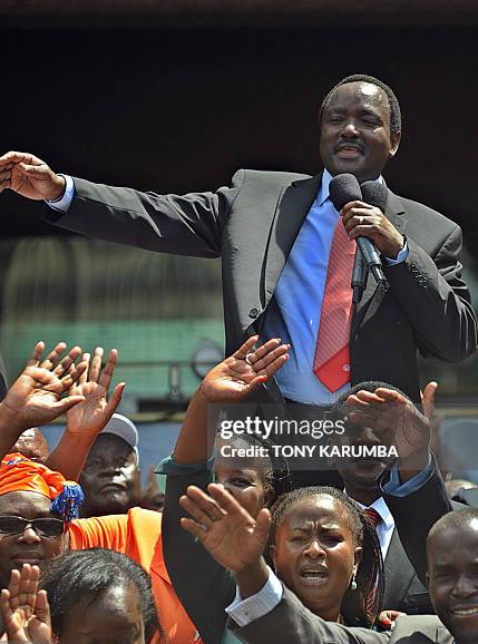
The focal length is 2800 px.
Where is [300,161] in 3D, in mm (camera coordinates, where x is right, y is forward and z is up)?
(256, 11726, 673)

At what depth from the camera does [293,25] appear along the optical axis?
11.8 meters

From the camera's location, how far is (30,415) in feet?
22.4

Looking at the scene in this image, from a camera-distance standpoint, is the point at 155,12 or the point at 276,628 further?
the point at 155,12

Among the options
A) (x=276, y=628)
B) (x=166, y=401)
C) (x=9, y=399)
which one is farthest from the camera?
(x=166, y=401)

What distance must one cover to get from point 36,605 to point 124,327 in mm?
5186

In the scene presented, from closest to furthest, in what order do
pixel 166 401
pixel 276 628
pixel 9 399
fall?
1. pixel 276 628
2. pixel 9 399
3. pixel 166 401

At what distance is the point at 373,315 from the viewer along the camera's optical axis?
7.19m

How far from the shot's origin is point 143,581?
21.7 feet

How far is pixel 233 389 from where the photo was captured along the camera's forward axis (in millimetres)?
6602

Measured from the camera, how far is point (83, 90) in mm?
11759

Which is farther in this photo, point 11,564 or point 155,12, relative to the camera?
point 155,12

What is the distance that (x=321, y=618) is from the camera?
6244 millimetres

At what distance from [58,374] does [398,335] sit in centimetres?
88

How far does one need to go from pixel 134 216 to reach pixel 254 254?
1.14ft

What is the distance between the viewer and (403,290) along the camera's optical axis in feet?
23.0

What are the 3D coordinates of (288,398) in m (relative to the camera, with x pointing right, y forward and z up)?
(0.12, 7.15, -0.19)

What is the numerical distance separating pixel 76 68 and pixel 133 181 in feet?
1.73

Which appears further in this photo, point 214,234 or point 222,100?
point 222,100

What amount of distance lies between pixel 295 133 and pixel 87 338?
129 centimetres

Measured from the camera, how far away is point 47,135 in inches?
460

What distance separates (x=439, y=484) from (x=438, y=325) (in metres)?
0.58

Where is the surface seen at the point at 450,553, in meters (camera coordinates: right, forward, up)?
(0.46, 6.07, -0.50)
